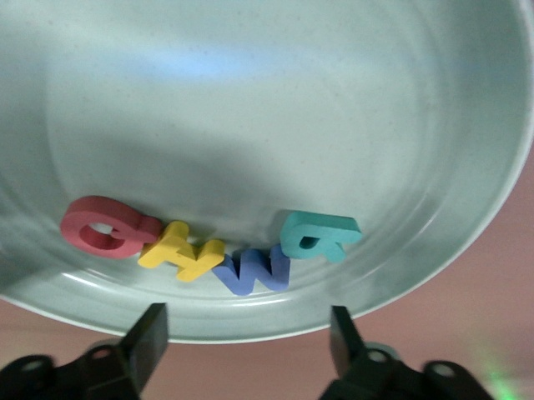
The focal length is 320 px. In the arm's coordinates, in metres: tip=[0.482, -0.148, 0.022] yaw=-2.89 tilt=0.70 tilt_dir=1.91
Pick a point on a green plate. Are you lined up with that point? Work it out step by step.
Green plate: at (275, 108)
Spot straight below the gripper: (248, 296)
Offset right in the picture ≈ 0.015 m
Offset up in the picture ≈ 0.107 m
Picture right, in the arm's axes = (cos(yaw), sin(yaw)) = (cos(-2.89), sin(-2.89)) = (-0.969, -0.249)
Picture up, in the arm's axes = (-sin(yaw), cos(yaw)) = (0.249, -0.969)
Move = offset right * picture right + offset up * picture up = 0.015 * (-0.969, -0.249) + 0.107 * (0.249, -0.969) = (0.012, -0.107) m
New position = tip + move = (0.482, -0.148) + (0.012, -0.107) = (0.494, -0.255) m
Distance to move = sqrt(0.012^2 + (-0.107)^2) = 0.108 m
Lined up (within 0.02 m)? 0.108 >= 0.02, so no
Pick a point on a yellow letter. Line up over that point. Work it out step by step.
Yellow letter: at (179, 250)
Spot straight below the gripper: (248, 296)
Offset right in the picture ≈ -0.028 m
Offset up in the picture ≈ 0.043 m
Picture right, in the arm's axes = (cos(yaw), sin(yaw)) = (cos(-2.89), sin(-2.89)) = (-0.969, -0.249)
Picture up, in the arm's axes = (-sin(yaw), cos(yaw)) = (0.249, -0.969)
Move = offset right * picture right + offset up * picture up = -0.028 * (-0.969, -0.249) + 0.043 * (0.249, -0.969) = (0.038, -0.035) m
New position = tip + move = (0.482, -0.148) + (0.038, -0.035) = (0.520, -0.183) m
Distance to move = sqrt(0.038^2 + (-0.035)^2) = 0.052 m
Lined up before moving (within 0.02 m)? 0.052 >= 0.02, so no
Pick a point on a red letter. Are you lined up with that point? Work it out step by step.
Red letter: at (105, 229)
Spot straight below the gripper: (248, 296)
Offset right in the picture ≈ -0.060 m
Offset up in the picture ≈ 0.054 m
Picture right, in the arm's axes = (cos(yaw), sin(yaw)) = (cos(-2.89), sin(-2.89)) = (-0.969, -0.249)
Picture up, in the arm's axes = (-sin(yaw), cos(yaw)) = (0.249, -0.969)
Move = offset right * picture right + offset up * picture up = -0.060 * (-0.969, -0.249) + 0.054 * (0.249, -0.969) = (0.072, -0.037) m
New position = tip + move = (0.482, -0.148) + (0.072, -0.037) = (0.554, -0.185) m
Distance to move = sqrt(0.072^2 + (-0.037)^2) = 0.081 m
Lined up (within 0.02 m)? 0.081 >= 0.02, so no
